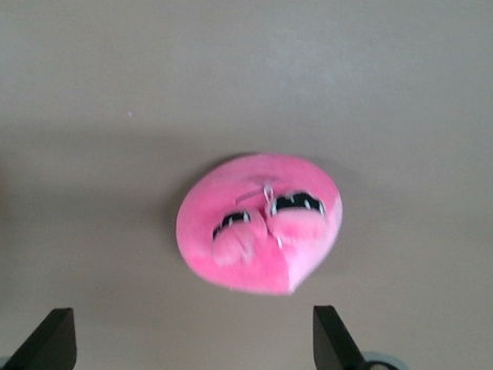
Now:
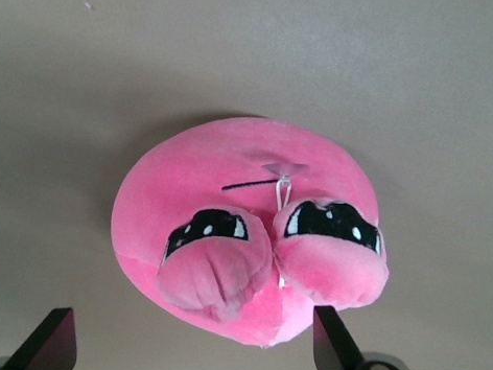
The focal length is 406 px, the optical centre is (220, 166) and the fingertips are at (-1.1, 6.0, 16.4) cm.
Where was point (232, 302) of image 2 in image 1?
[249, 250]
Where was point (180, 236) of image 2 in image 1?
[217, 230]
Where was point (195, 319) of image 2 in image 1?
[238, 280]
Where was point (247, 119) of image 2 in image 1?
[243, 157]
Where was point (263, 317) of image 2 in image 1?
[275, 264]
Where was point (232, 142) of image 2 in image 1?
[236, 174]
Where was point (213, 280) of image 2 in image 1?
[238, 243]
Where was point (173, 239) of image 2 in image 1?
[215, 233]
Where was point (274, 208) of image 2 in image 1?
[265, 205]
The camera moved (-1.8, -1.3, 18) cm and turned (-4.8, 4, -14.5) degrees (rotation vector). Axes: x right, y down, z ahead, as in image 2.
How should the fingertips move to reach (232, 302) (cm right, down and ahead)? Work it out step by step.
Same point in image 1: (249, 250)
Lens distortion: small
Without the rotation = (249, 250) rotated by (4.8, -4, 14.5) degrees = (203, 216)
Parallax in y = 216 − 302 = -86 px
Pixels from centre = 216 − 166 = 50 px
Depth = (focal length × move down − pixels from centre × move ahead) / parallax = (406 × (-1.3) − 50 × 18) / (-86) = (-527.8 − 900) / (-86) = -1427.8 / (-86) = 16.6 cm
Right of the camera = (x − centre x) × depth / focal length = (232 − 220) × 16.6 / 406 = 0.5 cm
Down from the camera = (y − centre y) × depth / focal length = (302 − 166) × 16.6 / 406 = 5.6 cm
From the fingertips = (right, down, depth) − fingertips = (0.5, 5.6, 16.6) − (-1.1, 6.0, 16.4) = (1.6, -0.4, 0.2) cm
Between the fingers? yes
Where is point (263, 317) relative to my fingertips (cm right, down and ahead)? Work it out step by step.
Same point in image 1: (275, 264)
Lens distortion: small
Without the rotation = (275, 264) rotated by (4.8, -4, 14.5) degrees = (225, 235)
Parallax in y = 235 − 317 = -82 px
Pixels from centre = 235 − 166 = 69 px
Depth = (focal length × move down − pixels from centre × move ahead) / parallax = (406 × (-1.3) − 69 × 18) / (-82) = (-527.8 − 1242) / (-82) = -1769.8 / (-82) = 21.6 cm
Right of the camera = (x − centre x) × depth / focal length = (263 − 220) × 21.6 / 406 = 2.3 cm
Down from the camera = (y − centre y) × depth / focal length = (317 − 166) × 21.6 / 406 = 8.0 cm
From the fingertips = (right, down, depth) − fingertips = (2.3, 8.0, 21.6) − (-1.1, 6.0, 16.4) = (3.4, 2.0, 5.2) cm
Between the fingers? no
